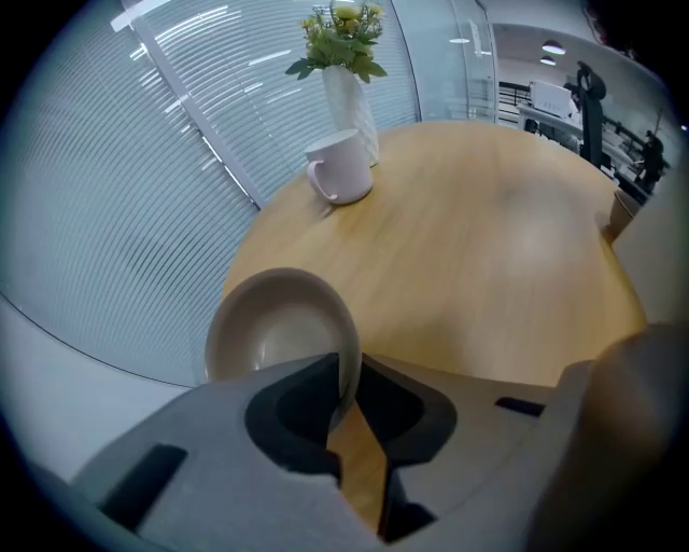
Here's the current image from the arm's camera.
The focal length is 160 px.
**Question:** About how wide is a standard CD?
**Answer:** About 12 cm across

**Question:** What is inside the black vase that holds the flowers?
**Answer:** The vase is white, not black; it holds flowers and leaves.

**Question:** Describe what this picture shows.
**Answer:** A fisheye view shows a gripper with dark fingertips at the rim of a pale bowl by a rounded wooden table, with a mug and a vase of flowers near a ribbed glass partition.

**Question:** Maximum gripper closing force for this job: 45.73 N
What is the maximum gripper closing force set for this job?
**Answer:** 45.73 N

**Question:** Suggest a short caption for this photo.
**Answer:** Gripper holding a bowl at a wooden table

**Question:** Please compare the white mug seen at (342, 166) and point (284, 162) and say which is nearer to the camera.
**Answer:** The white mug seen at (342, 166).

